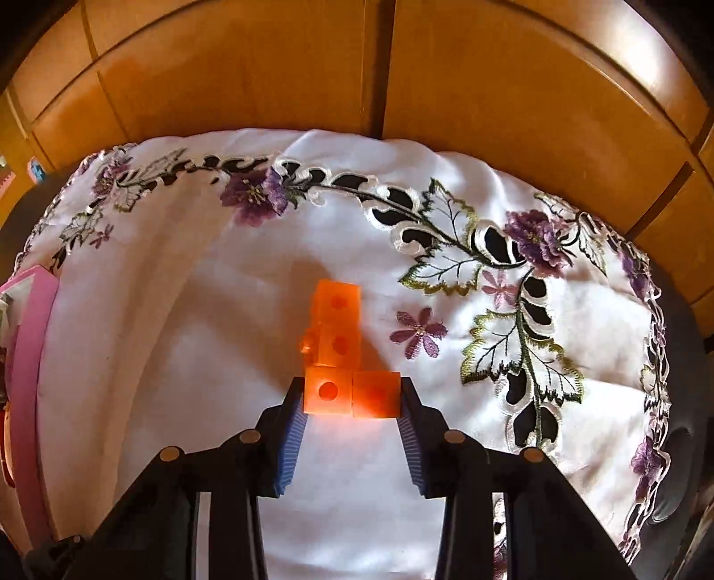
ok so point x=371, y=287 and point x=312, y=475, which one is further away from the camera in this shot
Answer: Point x=371, y=287.
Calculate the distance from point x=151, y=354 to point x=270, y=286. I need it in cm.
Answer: Looks like 8.0 cm.
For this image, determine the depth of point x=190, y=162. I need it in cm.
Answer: The camera is 19.1 cm from point x=190, y=162.
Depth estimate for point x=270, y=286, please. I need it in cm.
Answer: I'd estimate 14.5 cm.
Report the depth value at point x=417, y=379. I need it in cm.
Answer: The camera is 13.0 cm from point x=417, y=379.
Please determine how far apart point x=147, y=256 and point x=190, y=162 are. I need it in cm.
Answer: Estimated: 10.5 cm.
